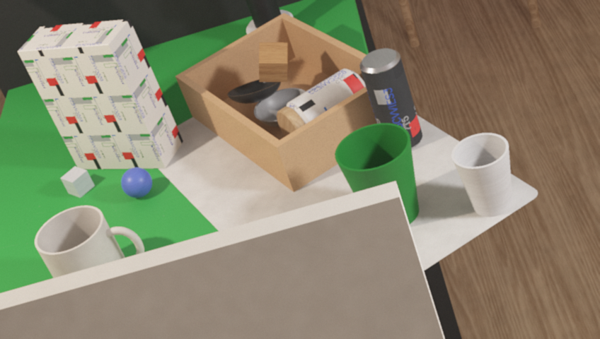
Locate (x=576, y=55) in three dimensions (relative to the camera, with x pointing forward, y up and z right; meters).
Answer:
(3.165, 0.329, 0.795)

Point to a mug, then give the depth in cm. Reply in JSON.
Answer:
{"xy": [74, 234], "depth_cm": 142.1}

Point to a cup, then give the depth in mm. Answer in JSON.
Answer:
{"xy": [487, 179], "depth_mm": 1250}

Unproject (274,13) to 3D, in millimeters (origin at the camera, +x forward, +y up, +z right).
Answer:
(1748, 249, -41)

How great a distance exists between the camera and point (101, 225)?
53.27 inches

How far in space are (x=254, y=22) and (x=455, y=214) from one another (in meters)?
0.59

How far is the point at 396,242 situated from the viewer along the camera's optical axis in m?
0.83

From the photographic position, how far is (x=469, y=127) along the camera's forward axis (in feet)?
9.97

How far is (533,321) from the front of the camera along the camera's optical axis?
240.3 cm

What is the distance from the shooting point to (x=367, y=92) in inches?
55.58

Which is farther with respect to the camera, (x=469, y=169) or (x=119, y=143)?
(x=119, y=143)

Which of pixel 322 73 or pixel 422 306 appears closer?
pixel 422 306

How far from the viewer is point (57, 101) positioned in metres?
1.57

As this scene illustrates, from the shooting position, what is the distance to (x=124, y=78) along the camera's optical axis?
4.910ft

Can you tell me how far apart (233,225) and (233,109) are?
17.6 cm

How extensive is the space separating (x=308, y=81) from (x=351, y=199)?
0.85 m

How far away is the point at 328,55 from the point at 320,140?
21.4 cm

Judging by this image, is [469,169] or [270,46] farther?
[270,46]

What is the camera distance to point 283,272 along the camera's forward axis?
83.9 cm
